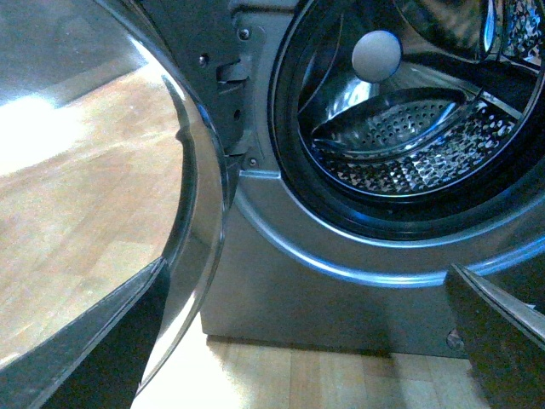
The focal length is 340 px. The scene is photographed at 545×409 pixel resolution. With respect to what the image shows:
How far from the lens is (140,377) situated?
8.6 centimetres

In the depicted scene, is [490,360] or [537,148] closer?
[490,360]

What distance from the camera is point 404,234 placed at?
19.30 inches

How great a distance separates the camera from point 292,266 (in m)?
0.520

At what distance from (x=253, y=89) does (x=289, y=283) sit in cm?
30.3

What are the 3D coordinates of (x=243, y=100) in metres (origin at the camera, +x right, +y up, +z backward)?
(-0.031, 0.119, -0.368)

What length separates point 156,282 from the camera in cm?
8.8

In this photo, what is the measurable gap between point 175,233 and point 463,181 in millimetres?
427

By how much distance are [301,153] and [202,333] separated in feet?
1.403

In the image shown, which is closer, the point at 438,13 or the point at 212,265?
the point at 212,265

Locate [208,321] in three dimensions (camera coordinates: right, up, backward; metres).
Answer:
(-0.115, -0.201, -0.610)

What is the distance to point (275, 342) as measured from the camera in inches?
25.54

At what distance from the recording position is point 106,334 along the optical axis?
2.69 inches

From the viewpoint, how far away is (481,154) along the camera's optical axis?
63.1cm

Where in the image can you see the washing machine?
[281,282]

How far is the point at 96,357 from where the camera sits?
0.066m

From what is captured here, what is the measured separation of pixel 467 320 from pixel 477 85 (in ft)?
2.770

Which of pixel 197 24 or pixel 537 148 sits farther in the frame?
pixel 537 148
